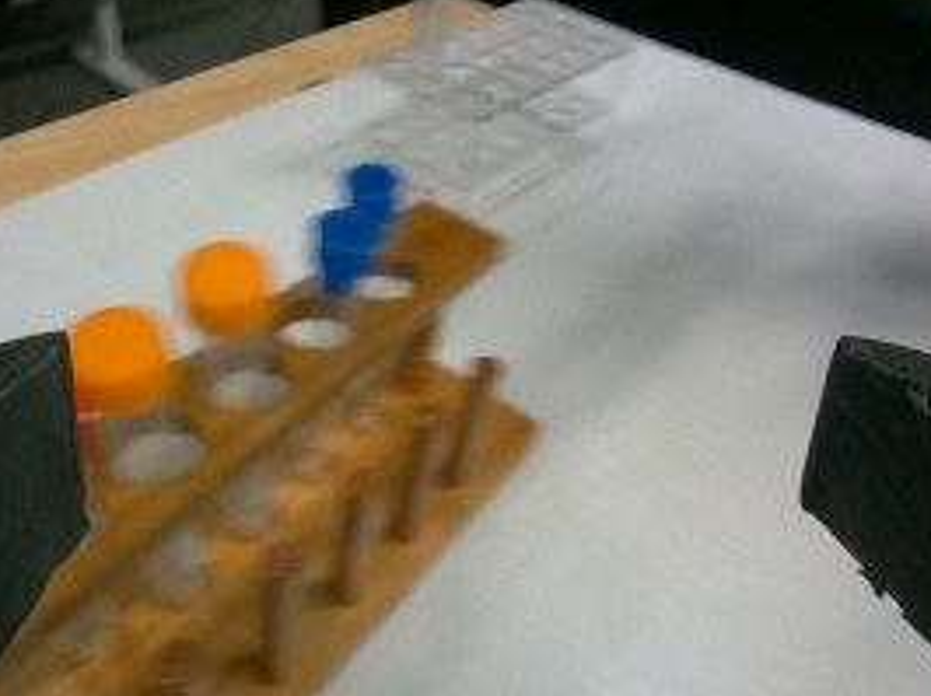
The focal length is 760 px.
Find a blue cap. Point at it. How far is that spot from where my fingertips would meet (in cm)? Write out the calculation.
Where the fingertips would meet: at (435, 387), depth ~ 11.4 cm
Blue cap: at (348, 229), depth ~ 19.2 cm
Ahead = object depth - fingertip depth = 19.2 - 11.4 = 7.8 cm
Right of the fingertips ~ -1.5 cm
Down from the fingertips ~ -3.5 cm
Straight-line distance = sqrt(ahead**2 + right**2 + down**2) = sqrt(7.8**2 + (-1.5)**2 + (-3.5)**2) = 8.7 cm
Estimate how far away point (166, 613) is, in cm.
22.3
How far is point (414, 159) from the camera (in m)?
0.395
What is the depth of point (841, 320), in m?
0.377
